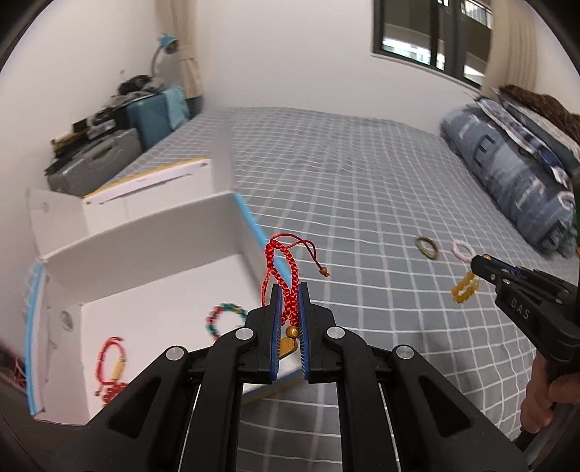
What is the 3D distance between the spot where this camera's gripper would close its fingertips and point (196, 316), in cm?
20.9

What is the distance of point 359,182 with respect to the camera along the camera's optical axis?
609 mm

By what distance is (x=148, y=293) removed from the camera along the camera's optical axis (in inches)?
11.63

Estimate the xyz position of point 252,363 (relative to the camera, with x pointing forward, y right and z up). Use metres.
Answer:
(0.064, -0.011, -0.040)

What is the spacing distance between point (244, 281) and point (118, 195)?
36.8cm

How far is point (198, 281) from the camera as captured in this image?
12.62 inches

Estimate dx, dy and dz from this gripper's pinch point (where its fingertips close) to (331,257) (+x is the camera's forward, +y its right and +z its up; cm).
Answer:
(24.2, 7.4, 0.2)

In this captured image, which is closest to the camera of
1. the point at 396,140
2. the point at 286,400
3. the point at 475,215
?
the point at 286,400

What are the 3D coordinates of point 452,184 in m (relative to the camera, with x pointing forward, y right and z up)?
(0.664, 0.629, 0.204)

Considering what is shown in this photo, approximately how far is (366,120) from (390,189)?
2.091 ft

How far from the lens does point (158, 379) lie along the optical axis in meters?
0.048

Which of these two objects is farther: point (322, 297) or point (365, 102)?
point (365, 102)

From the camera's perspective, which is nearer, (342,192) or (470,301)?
(470,301)

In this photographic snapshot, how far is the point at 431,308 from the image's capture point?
0.290 meters

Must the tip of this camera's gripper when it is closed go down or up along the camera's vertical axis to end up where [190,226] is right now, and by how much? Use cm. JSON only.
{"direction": "up", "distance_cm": 5.2}

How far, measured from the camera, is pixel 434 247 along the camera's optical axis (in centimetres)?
39.8

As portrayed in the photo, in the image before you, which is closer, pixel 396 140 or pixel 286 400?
pixel 286 400

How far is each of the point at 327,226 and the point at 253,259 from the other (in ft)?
0.660

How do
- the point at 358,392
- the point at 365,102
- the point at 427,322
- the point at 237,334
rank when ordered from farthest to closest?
the point at 365,102 → the point at 427,322 → the point at 237,334 → the point at 358,392

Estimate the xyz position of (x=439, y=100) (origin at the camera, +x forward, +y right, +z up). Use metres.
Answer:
(0.838, 0.839, 0.764)

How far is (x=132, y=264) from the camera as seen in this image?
272mm

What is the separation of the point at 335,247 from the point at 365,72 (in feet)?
3.433

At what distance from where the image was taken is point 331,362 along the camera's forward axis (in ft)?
0.210

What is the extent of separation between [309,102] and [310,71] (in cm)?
18.0

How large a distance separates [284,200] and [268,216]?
0.076 metres

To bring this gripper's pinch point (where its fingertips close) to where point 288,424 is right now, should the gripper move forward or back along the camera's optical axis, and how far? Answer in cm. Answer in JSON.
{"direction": "forward", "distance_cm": 5.0}

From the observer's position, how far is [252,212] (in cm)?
46.7
